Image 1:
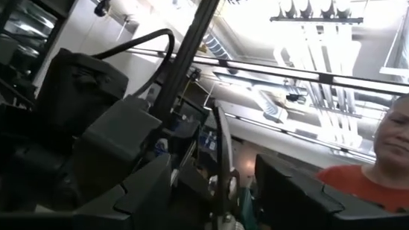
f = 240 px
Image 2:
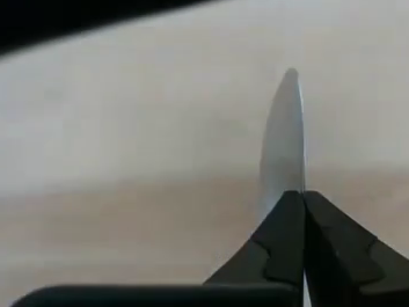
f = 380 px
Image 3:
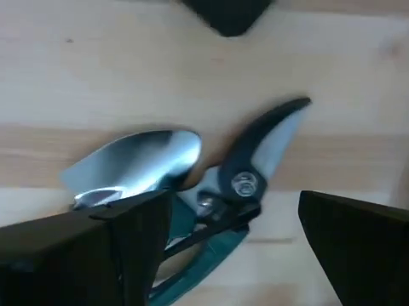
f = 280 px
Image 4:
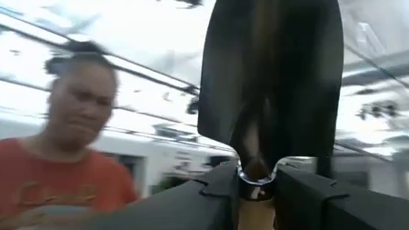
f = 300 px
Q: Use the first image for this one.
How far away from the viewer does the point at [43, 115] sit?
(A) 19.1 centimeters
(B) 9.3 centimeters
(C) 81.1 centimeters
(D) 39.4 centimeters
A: A
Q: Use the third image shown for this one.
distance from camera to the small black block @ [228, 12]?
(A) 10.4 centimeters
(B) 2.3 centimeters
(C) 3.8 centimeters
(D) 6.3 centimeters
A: A
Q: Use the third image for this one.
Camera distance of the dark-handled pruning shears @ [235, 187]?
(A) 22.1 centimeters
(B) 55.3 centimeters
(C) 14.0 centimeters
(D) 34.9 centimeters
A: C
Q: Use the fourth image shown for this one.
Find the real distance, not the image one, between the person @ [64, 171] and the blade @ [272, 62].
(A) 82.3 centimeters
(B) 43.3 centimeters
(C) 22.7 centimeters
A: A
